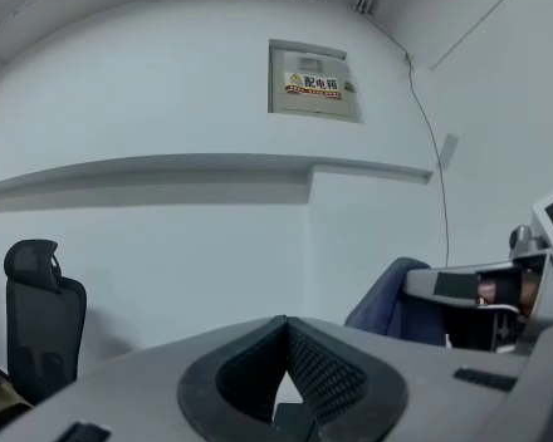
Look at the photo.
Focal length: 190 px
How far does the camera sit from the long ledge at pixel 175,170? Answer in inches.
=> About 31.8 inches
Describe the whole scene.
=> The view looks across a pale grey surface toward tall white walls, with dark gripper jaws at the bottom. A black mesh chair stands on the left, and on the right there is dark blue fabric beside a grey and black device with part of a hand showing. High on the wall is a panel box with a Chinese label, and a thin cable runs down the wall to its right.
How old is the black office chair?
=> Can't tell from the photo.
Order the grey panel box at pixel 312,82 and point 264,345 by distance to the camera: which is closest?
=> Point 264,345
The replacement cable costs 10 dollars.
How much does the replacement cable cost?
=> The replacement cable costs 10 dollars.
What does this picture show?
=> It shows a gripper's view over a pale surface in a white-walled room, with a black chair on the left and a handheld-looking device on the right.
